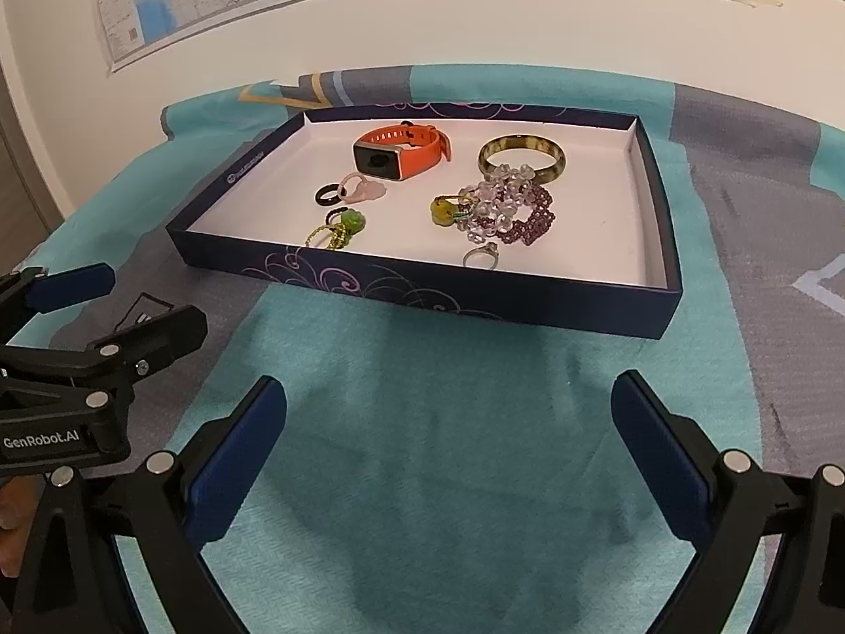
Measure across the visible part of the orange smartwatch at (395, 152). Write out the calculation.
Real span ≈ 7.0 cm
Edge pixels: (355, 162), (448, 139)
Apparent span = √((448 - 355)² + (162 - 139)²) = 96 px
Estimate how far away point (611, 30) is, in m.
0.29
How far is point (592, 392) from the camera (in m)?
0.15
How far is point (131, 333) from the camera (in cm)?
10.2
